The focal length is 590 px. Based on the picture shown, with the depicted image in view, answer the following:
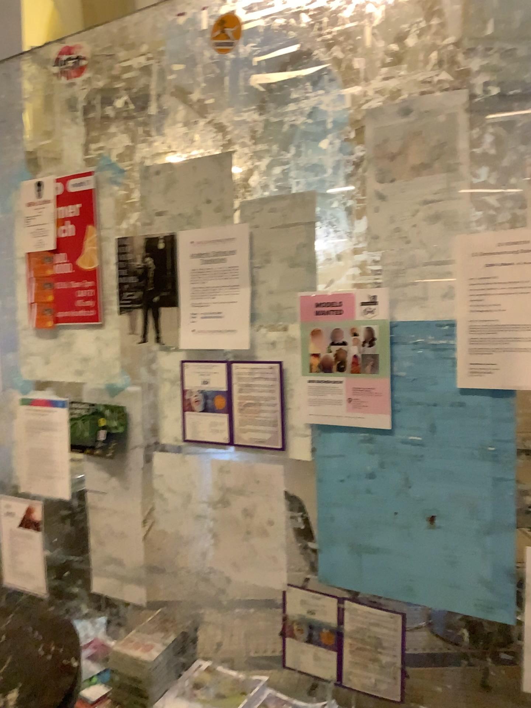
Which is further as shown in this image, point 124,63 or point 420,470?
point 124,63

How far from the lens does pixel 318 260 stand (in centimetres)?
132

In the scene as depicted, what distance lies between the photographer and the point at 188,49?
1.46 meters

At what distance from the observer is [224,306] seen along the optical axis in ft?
4.68

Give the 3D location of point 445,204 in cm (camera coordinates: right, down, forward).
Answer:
(36, -28, 118)

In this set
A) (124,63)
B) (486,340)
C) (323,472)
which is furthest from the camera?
(124,63)

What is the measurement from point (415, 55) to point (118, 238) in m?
0.87

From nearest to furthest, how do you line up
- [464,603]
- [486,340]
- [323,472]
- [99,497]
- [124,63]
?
[486,340]
[464,603]
[323,472]
[124,63]
[99,497]

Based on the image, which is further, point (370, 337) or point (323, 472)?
point (323, 472)

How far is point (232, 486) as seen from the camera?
1.48 meters

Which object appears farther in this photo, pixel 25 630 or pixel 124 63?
pixel 124 63

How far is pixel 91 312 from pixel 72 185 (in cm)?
36

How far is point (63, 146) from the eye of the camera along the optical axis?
168cm

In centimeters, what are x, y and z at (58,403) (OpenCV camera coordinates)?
(-62, 17, 176)

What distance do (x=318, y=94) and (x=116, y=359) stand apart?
2.86ft

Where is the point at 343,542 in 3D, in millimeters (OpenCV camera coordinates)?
(178, 444, 1336)

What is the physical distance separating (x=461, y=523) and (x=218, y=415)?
61cm

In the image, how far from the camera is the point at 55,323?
1.73 meters

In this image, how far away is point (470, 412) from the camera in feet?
3.88

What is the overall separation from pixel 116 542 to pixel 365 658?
761mm

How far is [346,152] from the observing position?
1.28 metres

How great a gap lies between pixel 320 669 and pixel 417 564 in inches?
15.0

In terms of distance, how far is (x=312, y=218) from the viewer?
1.33 metres
